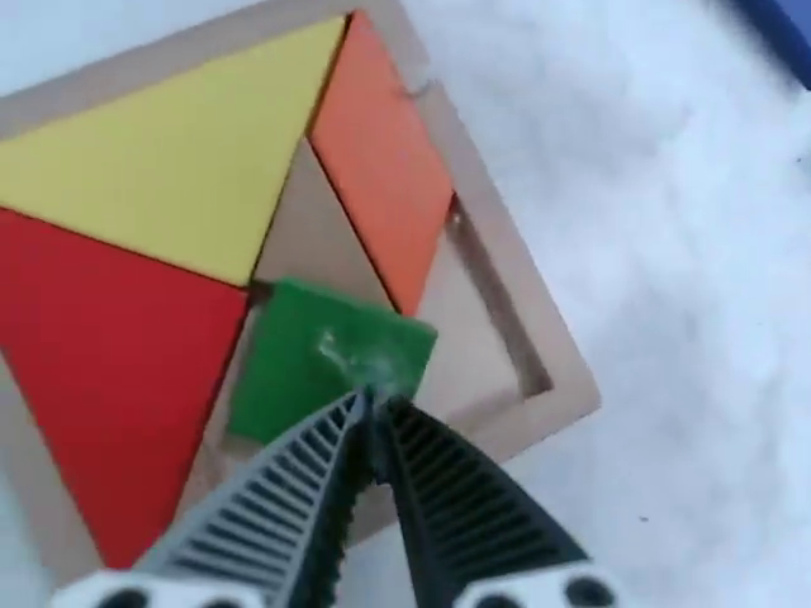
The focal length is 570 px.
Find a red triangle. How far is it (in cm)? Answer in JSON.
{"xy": [108, 367], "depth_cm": 11.7}
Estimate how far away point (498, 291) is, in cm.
13.4
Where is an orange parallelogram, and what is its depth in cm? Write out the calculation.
Location: (382, 166)
Endpoints: (333, 189), (429, 140)
Size in the image = √((429 - 333)² + (189 - 140)²) = 108 px
Real size ≈ 2.5 cm
Depth = focal length × real size / size in the image = 570 × 2.5 / 108 = 13.2 cm
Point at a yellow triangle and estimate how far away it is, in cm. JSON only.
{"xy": [179, 157], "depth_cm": 12.3}
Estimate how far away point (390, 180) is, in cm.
12.9
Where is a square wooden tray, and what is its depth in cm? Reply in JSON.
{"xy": [507, 318], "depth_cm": 13.5}
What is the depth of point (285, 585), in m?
0.078
